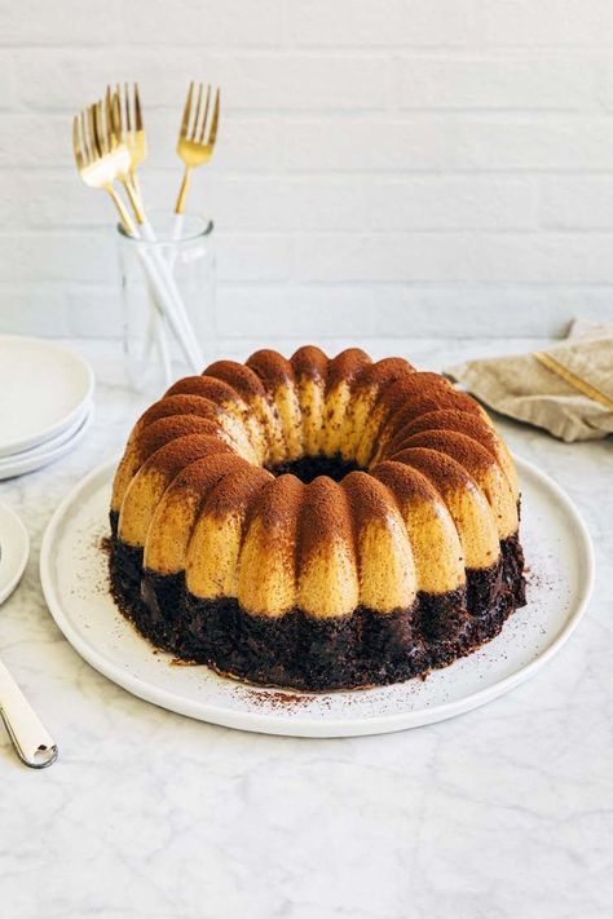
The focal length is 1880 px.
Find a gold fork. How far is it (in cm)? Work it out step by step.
Location: (104, 173)
Edges: (83, 111), (199, 370)
Size in pixels = sqrt((199 - 83)^2 + (370 - 111)^2) = 284 px
Real size: about 19.8 cm
Depth = focal length * real size / size in pixels = 1880 * 19.8 / 284 = 131.1 cm
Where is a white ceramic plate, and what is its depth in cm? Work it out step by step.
Location: (320, 711)
Edges: (64, 630), (576, 622)
Size in pixels = sqrt((576 - 64)^2 + (630 - 622)^2) = 512 px
Real size: about 29.5 cm
Depth = focal length * real size / size in pixels = 1880 * 29.5 / 512 = 108.3 cm
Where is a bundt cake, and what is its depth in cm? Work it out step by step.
Location: (316, 521)
Edges: (110, 517), (514, 529)
Size in pixels = sqrt((514 - 110)^2 + (529 - 517)^2) = 404 px
Real size: about 22.9 cm
Depth = focal length * real size / size in pixels = 1880 * 22.9 / 404 = 106.6 cm
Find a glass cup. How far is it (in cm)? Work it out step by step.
Location: (155, 290)
Edges: (155, 394), (173, 215)
Size in pixels = sqrt((173 - 155)^2 + (394 - 215)^2) = 180 px
Real size: about 13.1 cm
Depth = focal length * real size / size in pixels = 1880 * 13.1 / 180 = 136.8 cm
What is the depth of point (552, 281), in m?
1.453
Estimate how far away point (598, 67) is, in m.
1.362
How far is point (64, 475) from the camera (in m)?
1.277
